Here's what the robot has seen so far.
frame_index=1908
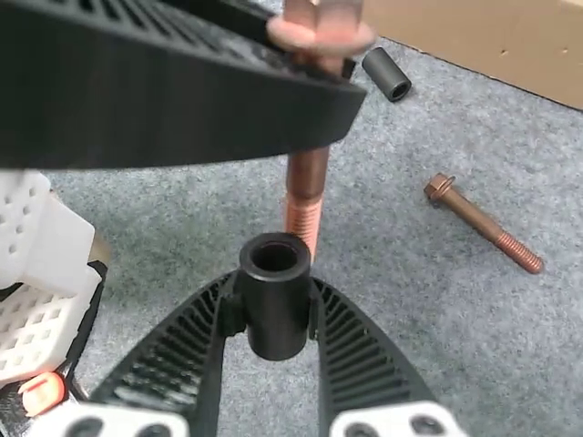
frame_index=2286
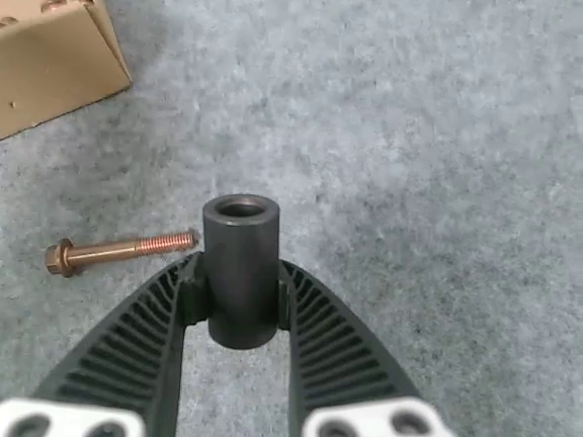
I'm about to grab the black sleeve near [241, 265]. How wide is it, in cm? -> Looks like 1.9cm.
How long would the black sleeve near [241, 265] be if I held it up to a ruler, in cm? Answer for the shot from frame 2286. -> around 4.3cm
